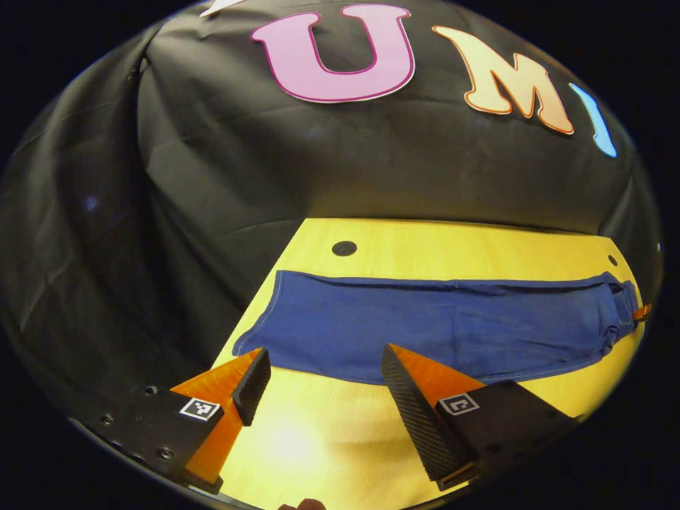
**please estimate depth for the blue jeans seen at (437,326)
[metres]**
Roughly 0.276 metres.

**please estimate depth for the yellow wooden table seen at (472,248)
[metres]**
Roughly 0.404 metres.

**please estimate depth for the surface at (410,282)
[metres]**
Roughly 0.337 metres.

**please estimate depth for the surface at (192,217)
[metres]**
Roughly 0.573 metres.

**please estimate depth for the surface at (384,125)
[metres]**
Roughly 0.343 metres.

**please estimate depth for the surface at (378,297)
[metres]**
Roughly 0.337 metres.

